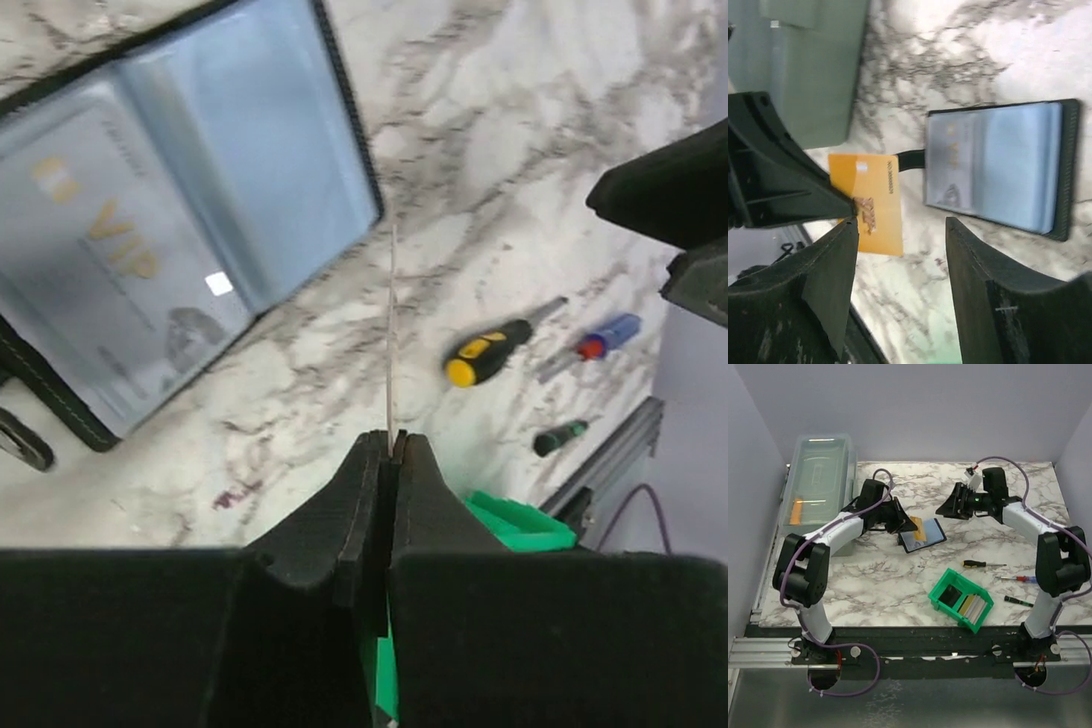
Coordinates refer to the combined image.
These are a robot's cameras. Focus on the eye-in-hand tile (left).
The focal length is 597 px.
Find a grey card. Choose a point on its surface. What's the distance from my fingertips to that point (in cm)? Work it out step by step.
Where the fingertips would meet: at (395, 446), depth: about 14.9 cm
Grey card: at (99, 258), depth: about 17.9 cm
Forward = object depth - fingertip depth = 17.9 - 14.9 = 3.0 cm
Right of the fingertips: about -9.1 cm
Down from the fingertips: about -5.3 cm
Straight-line distance = sqrt(forward^2 + right^2 + down^2) = sqrt(3.0^2 + (-9.1)^2 + (-5.3)^2) = 10.9 cm
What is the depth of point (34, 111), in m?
0.158
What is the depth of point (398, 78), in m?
0.263
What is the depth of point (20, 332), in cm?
16.9
